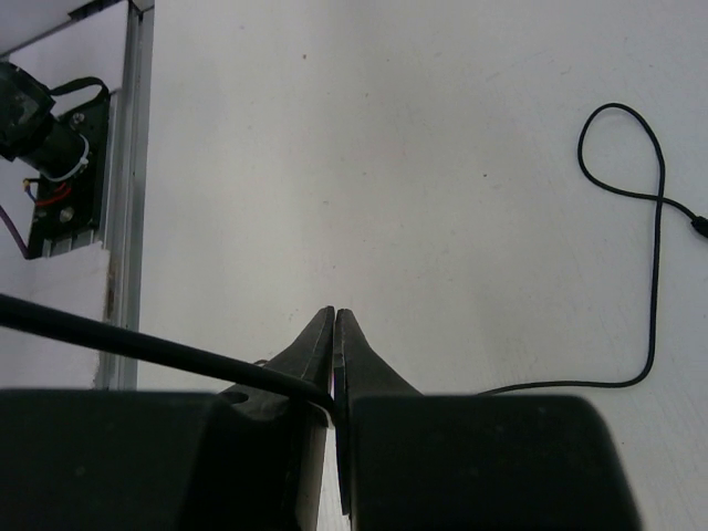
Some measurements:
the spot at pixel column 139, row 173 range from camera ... 0.51 metres
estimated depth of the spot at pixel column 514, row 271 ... 0.33 metres
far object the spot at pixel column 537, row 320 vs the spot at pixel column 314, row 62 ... the spot at pixel column 314, row 62
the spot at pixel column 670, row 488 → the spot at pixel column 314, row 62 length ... 0.49 metres
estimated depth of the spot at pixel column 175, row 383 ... 0.38 metres
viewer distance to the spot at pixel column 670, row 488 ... 0.25 metres
